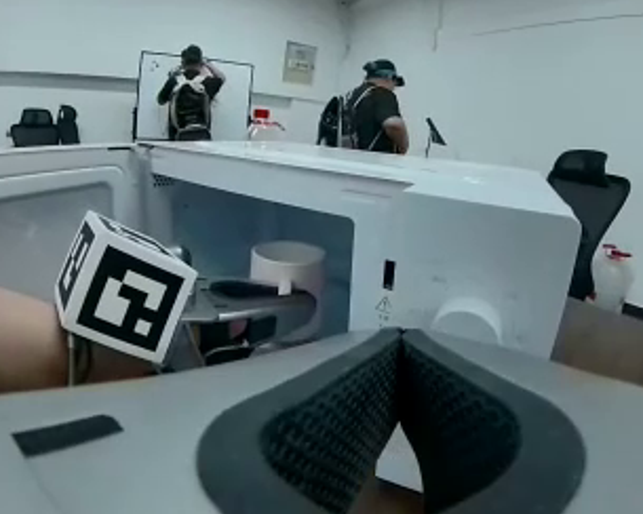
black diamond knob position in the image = Can't see any black diamond knob.
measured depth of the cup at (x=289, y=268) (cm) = 33
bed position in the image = Can't see any bed.
